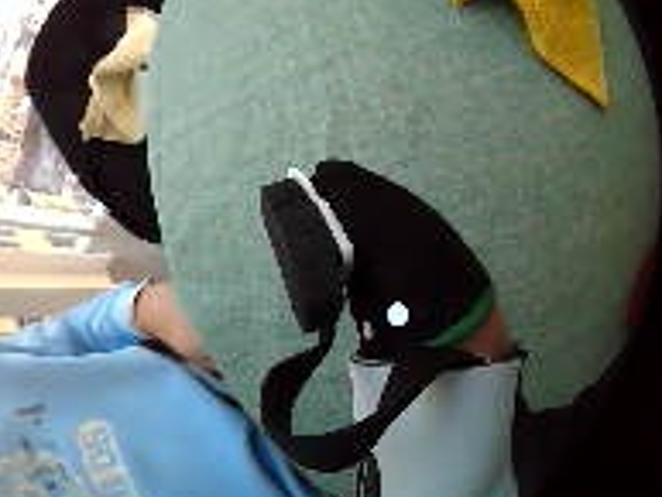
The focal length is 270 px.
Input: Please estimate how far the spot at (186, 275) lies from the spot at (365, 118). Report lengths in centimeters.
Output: 17.2 centimeters.
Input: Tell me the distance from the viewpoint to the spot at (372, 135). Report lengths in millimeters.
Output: 153 millimeters.
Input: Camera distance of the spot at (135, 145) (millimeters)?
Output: 405 millimeters.
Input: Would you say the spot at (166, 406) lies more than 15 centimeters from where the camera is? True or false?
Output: True.
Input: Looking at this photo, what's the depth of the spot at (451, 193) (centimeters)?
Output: 14.4 centimeters.
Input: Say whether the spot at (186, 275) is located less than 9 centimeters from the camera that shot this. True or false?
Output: False.
